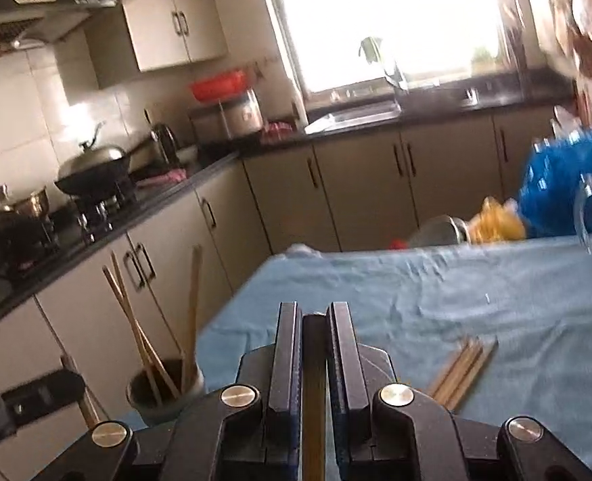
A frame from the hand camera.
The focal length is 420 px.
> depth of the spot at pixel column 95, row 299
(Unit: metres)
about 1.13 m
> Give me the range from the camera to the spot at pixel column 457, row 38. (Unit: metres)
about 1.79 m
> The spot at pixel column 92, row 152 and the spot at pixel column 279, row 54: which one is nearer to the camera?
the spot at pixel column 92, row 152
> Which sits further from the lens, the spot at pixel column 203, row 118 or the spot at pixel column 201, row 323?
the spot at pixel column 203, row 118
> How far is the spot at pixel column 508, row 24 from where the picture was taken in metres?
about 1.53 m
